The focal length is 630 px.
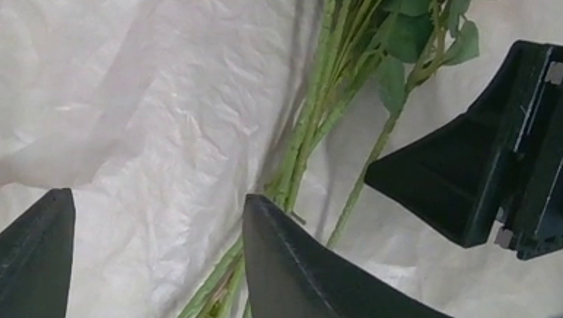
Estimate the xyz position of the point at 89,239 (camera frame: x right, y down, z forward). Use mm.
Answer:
(-104, 44, 329)

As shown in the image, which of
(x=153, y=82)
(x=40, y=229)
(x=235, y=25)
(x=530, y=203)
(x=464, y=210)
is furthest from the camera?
(x=235, y=25)

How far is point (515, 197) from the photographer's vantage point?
1.046 ft

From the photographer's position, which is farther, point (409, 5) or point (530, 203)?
point (409, 5)

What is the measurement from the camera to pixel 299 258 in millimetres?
105

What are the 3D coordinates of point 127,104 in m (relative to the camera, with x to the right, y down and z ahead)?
(-0.088, -0.031, 0.347)

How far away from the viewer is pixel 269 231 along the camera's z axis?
0.121 metres

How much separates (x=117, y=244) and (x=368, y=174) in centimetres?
14.7

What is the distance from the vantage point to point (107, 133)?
0.340 metres

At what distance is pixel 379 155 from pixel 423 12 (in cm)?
9.3

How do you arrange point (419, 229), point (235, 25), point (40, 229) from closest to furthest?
point (40, 229)
point (235, 25)
point (419, 229)

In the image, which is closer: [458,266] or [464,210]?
[464,210]

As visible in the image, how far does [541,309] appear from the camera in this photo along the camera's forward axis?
18.46 inches

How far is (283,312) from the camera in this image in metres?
0.103

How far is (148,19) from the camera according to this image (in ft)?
1.174

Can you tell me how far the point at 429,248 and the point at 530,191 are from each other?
0.430ft

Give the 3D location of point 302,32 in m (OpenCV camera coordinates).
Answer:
(0.012, -0.081, 0.407)

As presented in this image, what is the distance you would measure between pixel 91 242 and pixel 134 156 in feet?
0.175

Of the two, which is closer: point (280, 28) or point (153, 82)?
point (153, 82)

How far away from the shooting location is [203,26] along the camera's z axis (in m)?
0.375

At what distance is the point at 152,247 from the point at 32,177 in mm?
77

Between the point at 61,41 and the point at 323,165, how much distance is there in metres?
0.177

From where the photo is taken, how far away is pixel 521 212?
1.010 feet
